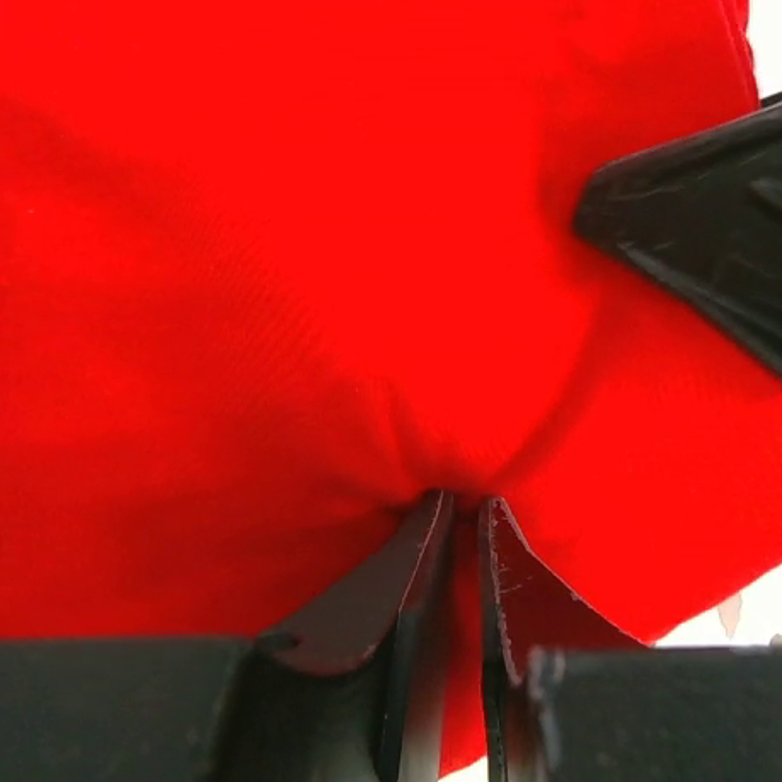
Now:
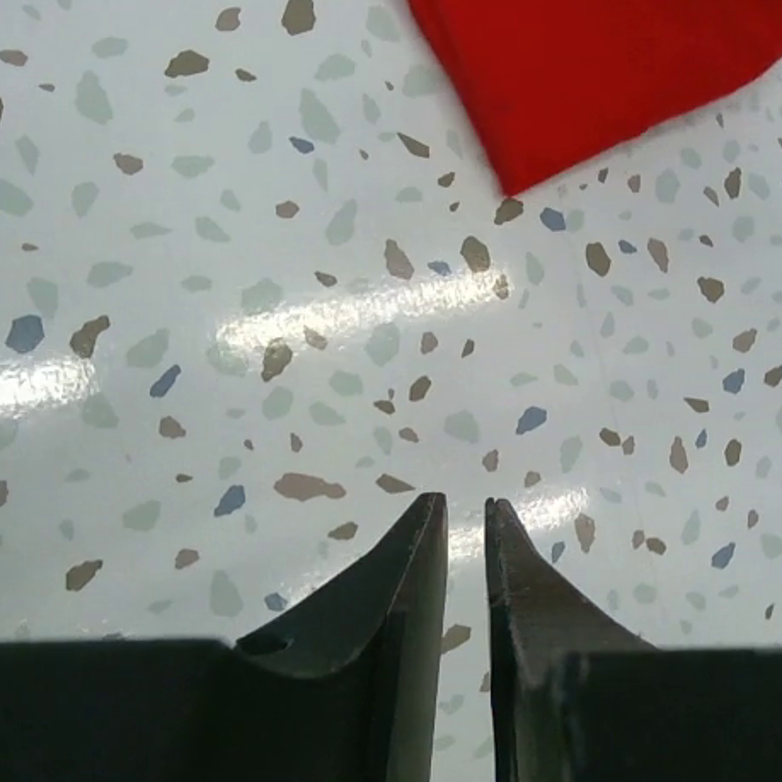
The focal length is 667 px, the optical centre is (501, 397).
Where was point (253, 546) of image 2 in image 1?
out of view
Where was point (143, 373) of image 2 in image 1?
out of view
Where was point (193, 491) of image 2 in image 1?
out of view
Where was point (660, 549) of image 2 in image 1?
out of view
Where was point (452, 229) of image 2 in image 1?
hidden
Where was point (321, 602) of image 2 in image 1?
on the gripper
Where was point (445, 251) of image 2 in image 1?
hidden
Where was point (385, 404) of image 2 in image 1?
out of view
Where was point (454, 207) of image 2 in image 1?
hidden
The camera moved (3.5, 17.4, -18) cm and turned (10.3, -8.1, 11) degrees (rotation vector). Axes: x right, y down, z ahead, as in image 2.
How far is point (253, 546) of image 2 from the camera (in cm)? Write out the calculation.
In image 1: out of view, so can't triangulate
Depth ≈ 29.0 cm
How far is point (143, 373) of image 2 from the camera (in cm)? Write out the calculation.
In image 1: out of view, so can't triangulate
Depth ≈ 27.7 cm
